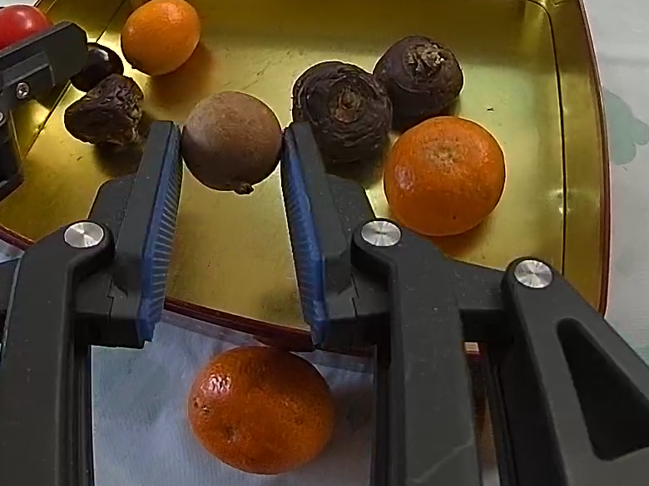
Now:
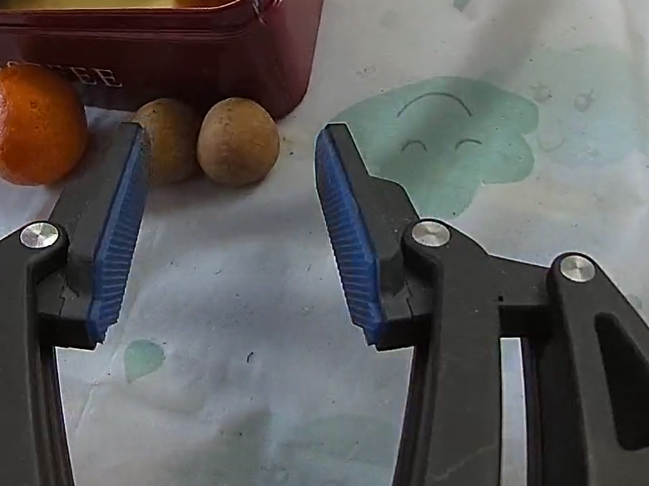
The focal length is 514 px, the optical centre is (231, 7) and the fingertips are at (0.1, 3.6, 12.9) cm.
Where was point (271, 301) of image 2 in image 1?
out of view
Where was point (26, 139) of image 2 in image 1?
[286, 447]
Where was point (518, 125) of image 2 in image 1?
out of view
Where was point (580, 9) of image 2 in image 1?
out of view
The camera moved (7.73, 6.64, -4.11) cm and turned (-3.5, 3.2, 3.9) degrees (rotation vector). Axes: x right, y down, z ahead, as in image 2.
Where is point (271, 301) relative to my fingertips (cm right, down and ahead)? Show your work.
In image 1: out of view, so can't triangulate
Depth ≈ 11.8 cm
Right of the camera ≈ 1.0 cm
Down from the camera ≈ 7.7 cm
From the fingertips = (right, down, depth) - fingertips = (1.0, 7.7, 11.8) - (0.1, 3.6, 12.9) = (0.9, 4.1, -1.1) cm
If I closed now, would that point be between the fingertips? no
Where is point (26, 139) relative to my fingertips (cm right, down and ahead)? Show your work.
In image 1: (286, 447)
Lens distortion: too large to triangulate
Depth ≈ 14.3 cm
Right of the camera ≈ -6.2 cm
Down from the camera ≈ 4.0 cm
From the fingertips = (right, down, depth) - fingertips = (-6.2, 4.0, 14.3) - (0.1, 3.6, 12.9) = (-6.3, 0.4, 1.4) cm
If I closed now, would that point be between the fingertips? no
